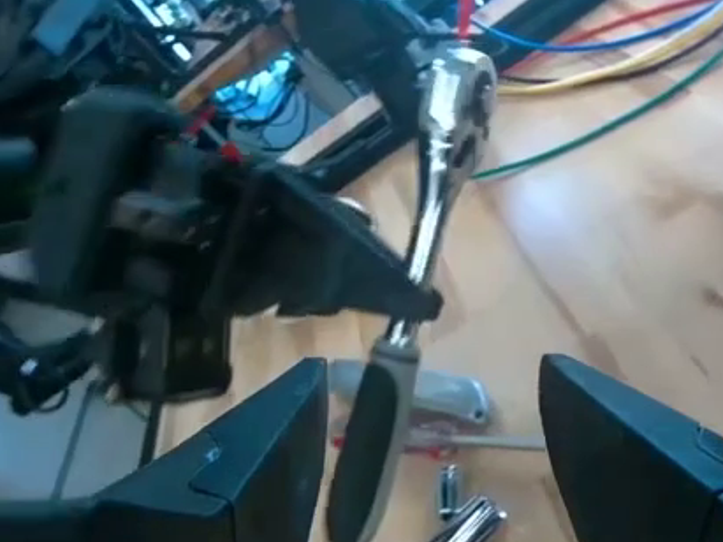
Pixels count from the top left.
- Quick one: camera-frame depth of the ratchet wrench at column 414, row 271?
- ~8.2 in.
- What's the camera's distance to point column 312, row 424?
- ~3.6 in.
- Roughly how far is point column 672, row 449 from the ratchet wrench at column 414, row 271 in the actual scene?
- ~5.7 in.
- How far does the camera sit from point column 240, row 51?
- ~70.1 in.
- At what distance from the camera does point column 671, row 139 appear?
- ~15.2 in.
